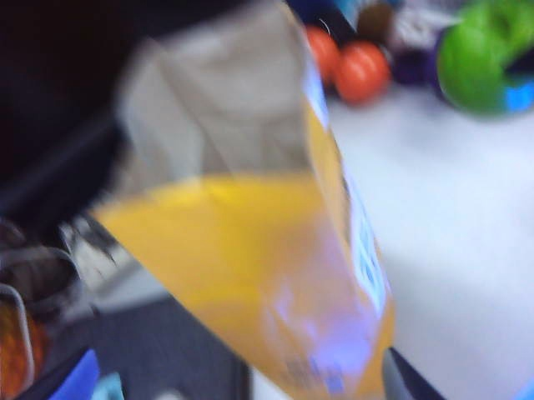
Operator: to point at the green apple how must the gripper move in left right and up down
(A) right by 5.6 inches and down by 2.2 inches
(B) left by 5.6 inches and up by 2.2 inches
(C) right by 5.6 inches and up by 2.2 inches
(D) left by 5.6 inches and down by 2.2 inches
Robot: (C) right by 5.6 inches and up by 2.2 inches
Operator: From the tips of the fingers, how far forward along the approach axis is the green apple?
(A) 3.5 inches
(B) 7.6 inches
Robot: (B) 7.6 inches
